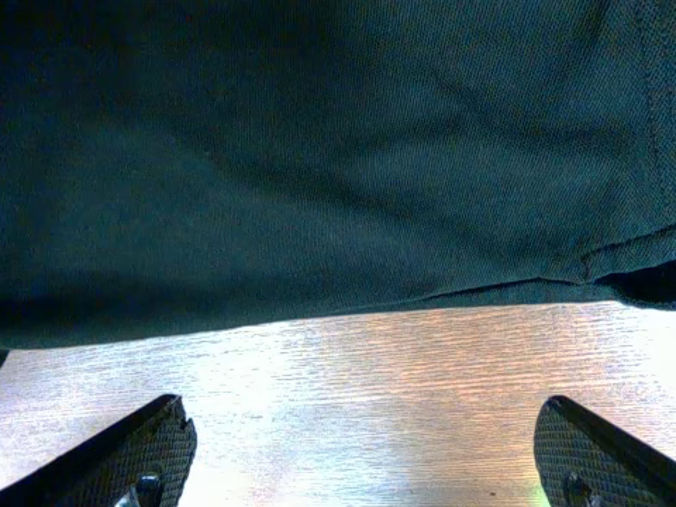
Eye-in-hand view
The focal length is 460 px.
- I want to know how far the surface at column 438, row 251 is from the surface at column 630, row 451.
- roughly 10.2 cm
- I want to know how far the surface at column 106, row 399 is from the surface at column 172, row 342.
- roughly 8.2 cm
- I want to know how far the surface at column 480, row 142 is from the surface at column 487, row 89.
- roughly 1.6 cm
